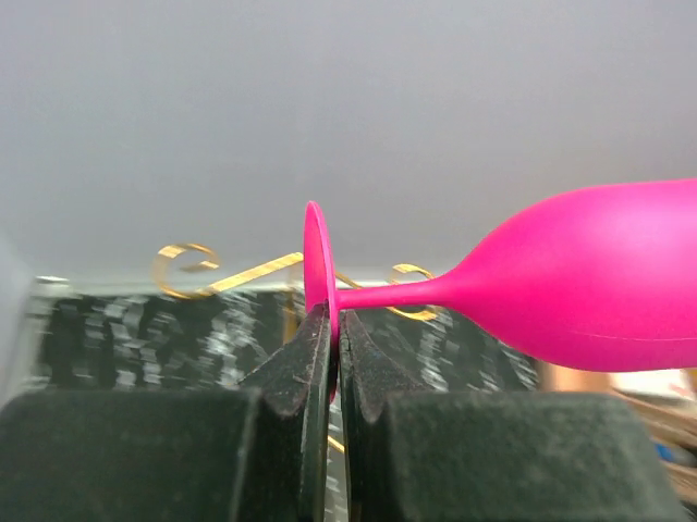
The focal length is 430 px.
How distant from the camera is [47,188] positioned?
512mm

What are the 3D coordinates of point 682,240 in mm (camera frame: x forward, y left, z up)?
(143, -116, 8)

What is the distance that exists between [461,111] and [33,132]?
0.489 meters

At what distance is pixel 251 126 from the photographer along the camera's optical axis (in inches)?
19.61

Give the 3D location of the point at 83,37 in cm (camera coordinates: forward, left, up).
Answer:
(38.7, 23.6, 20.8)

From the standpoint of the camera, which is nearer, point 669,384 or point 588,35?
point 588,35

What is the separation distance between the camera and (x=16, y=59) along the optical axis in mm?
392

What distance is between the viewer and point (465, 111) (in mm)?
532

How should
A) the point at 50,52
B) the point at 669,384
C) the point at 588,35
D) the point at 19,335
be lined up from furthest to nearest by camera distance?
the point at 669,384 → the point at 19,335 → the point at 588,35 → the point at 50,52

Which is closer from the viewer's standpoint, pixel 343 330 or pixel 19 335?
pixel 343 330

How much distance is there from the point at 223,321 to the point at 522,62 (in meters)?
0.531

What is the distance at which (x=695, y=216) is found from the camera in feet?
0.481

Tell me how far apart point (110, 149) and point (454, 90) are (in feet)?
1.339

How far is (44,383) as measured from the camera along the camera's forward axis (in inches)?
21.65

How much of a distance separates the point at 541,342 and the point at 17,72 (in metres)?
0.499

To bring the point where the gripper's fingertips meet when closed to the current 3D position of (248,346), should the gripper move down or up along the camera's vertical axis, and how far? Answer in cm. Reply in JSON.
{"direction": "down", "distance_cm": 10.4}

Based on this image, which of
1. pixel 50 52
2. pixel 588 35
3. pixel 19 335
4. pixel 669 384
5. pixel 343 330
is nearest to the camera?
pixel 343 330

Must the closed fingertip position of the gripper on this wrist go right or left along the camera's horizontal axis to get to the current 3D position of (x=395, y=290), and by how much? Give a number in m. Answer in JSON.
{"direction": "right", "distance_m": 0.023}

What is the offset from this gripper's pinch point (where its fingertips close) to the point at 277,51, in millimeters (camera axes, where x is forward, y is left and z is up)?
(285, 63, 236)

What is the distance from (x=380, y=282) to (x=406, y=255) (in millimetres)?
68

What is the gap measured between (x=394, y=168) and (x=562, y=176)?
279 millimetres

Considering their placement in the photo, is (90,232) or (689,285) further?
(90,232)

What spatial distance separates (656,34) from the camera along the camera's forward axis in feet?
1.623

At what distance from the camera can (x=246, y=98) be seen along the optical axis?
1.536 feet

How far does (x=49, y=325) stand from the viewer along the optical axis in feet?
1.953

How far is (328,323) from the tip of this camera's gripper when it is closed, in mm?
24

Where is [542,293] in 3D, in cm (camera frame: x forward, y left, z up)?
(15.1, -7.2, -1.0)
